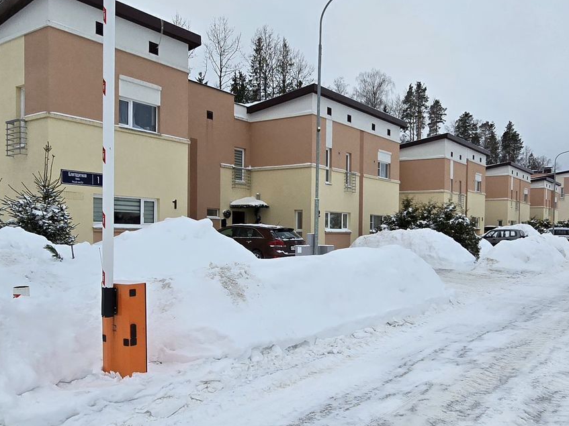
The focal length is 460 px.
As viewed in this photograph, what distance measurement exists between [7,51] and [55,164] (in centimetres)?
461

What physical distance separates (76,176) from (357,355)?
11.8 m

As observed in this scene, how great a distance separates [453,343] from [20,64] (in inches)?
605

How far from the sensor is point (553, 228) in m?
39.7

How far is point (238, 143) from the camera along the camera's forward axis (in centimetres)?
2558

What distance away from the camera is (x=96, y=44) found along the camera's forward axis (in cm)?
1554

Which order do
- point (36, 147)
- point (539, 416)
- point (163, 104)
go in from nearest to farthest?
point (539, 416)
point (36, 147)
point (163, 104)

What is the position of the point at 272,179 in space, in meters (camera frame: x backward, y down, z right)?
(-25.02, -1.81, -0.58)

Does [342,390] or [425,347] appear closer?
[342,390]

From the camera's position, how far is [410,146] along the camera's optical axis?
3793 centimetres

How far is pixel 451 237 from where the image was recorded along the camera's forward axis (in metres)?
19.1

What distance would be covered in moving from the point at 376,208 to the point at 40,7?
20.1 meters

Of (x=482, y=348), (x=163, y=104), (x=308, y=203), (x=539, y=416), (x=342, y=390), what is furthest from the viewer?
(x=308, y=203)

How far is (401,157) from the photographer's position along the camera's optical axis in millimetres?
38088

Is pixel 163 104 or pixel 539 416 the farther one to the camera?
pixel 163 104

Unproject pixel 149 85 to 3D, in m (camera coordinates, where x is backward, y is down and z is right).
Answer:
(-16.97, -4.54, -4.74)

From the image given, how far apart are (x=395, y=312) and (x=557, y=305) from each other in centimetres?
436

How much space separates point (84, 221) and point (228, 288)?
32.2 feet

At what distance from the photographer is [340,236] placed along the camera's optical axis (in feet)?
85.1

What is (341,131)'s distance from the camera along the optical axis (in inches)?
1018

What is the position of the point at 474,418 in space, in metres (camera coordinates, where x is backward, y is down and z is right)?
(-3.92, 1.82, 1.69)

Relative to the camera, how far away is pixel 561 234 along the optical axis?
36.6 m

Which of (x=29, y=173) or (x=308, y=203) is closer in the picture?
(x=29, y=173)
